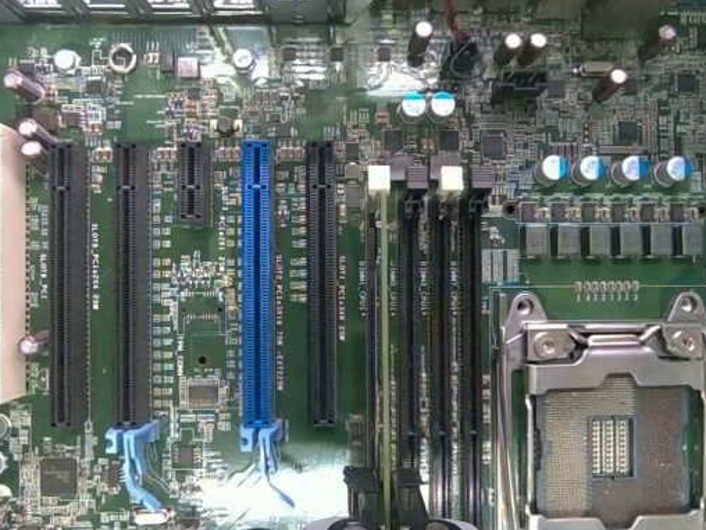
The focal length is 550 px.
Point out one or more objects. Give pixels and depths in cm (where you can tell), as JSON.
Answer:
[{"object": "ram", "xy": [385, 359]}, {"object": "CPU socket", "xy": [610, 431], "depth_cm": 17.7}]

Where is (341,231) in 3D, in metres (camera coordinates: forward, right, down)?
(0.181, -0.004, -0.011)

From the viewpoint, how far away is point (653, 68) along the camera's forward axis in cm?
18.6

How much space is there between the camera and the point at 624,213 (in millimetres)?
182

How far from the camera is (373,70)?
18.5 cm

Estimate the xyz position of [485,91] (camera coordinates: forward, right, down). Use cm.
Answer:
(18.5, 4.5, -5.8)

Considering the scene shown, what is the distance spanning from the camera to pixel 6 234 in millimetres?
169

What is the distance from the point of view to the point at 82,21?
0.183m

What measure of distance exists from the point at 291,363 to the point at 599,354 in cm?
10.0

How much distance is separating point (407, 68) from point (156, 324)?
11.9cm

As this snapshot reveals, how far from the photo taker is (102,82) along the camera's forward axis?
7.20 inches

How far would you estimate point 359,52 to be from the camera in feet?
0.607

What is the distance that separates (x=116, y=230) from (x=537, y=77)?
0.475ft

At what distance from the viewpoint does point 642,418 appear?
17.7 cm

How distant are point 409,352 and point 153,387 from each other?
84 millimetres
